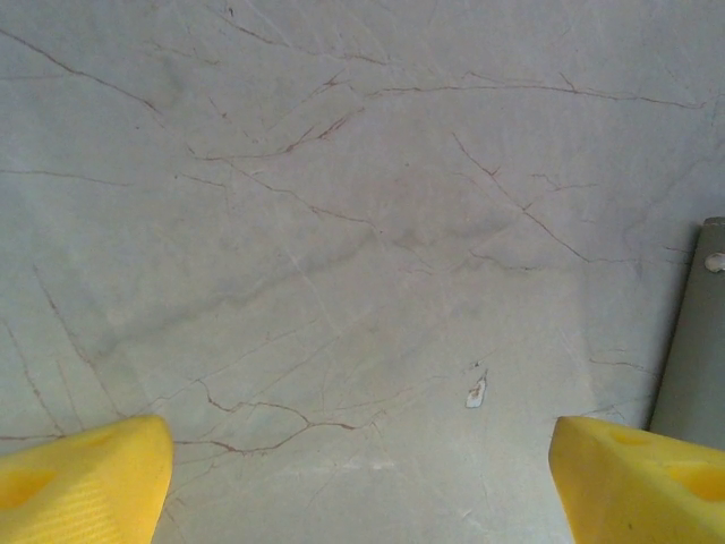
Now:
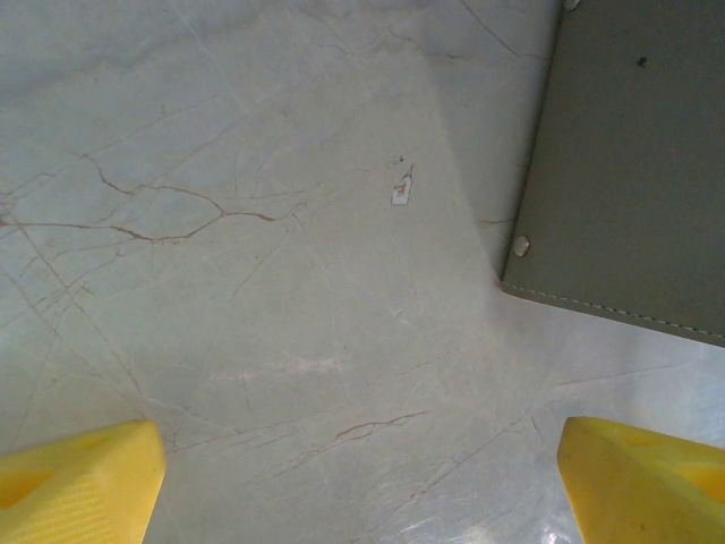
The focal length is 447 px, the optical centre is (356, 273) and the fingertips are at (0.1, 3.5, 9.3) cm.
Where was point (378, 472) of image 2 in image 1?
out of view
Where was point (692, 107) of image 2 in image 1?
out of view
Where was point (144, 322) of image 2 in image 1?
[226, 531]
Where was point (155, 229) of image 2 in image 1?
[247, 442]
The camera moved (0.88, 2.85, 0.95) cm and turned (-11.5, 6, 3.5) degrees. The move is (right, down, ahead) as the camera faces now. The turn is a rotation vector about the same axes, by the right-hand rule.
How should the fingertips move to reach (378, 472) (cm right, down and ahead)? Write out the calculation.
In image 1: out of view, so can't triangulate
Estimated depth ≈ 14.0 cm
Right of the camera = (x − centre x) × depth / focal length = (378 − 356) × 14.0 / 447 = 0.7 cm
Down from the camera = (y − centre y) × depth / focal length = (472 − 273) × 14.0 / 447 = 6.2 cm
Offset = (right, down, depth) − fingertips = (0.7, 6.2, 14.0) − (0.1, 3.5, 9.3) = (0.6, 2.7, 4.7) cm
Between the fingers? no
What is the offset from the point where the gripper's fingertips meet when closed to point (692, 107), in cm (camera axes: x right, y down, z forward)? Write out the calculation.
In image 1: out of view, so can't triangulate
Estimated depth ≈ 10.2 cm
Right of the camera = (x − centre x) × depth / focal length = (692 − 356) × 10.2 / 447 = 7.7 cm
Down from the camera = (y − centre y) × depth / focal length = (107 − 273) × 10.2 / 447 = -3.8 cm
Offset = (right, down, depth) − fingertips = (7.7, -3.8, 10.2) − (0.1, 3.5, 9.3) = (7.6, -7.3, 0.9) cm
Between the fingers? no
